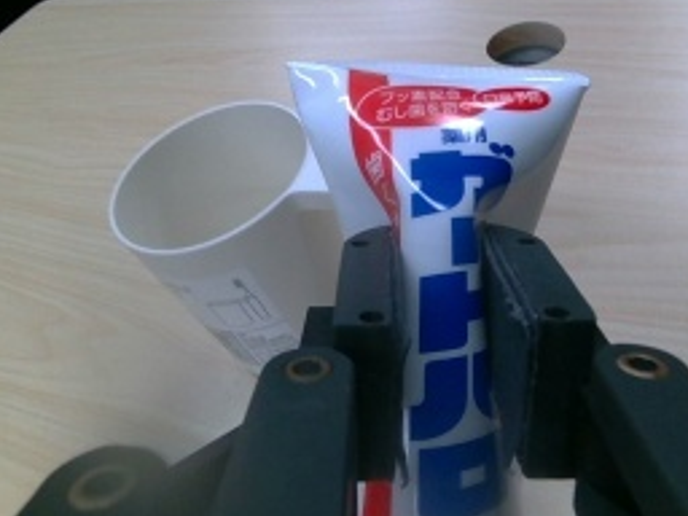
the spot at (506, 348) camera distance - 3.3 inches
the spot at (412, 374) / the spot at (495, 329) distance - 0.6 inches
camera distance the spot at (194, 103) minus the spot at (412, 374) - 13.3 inches
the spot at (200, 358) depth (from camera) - 11.2 inches
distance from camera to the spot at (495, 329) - 3.5 inches
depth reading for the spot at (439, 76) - 4.1 inches
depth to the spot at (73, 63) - 20.8 inches
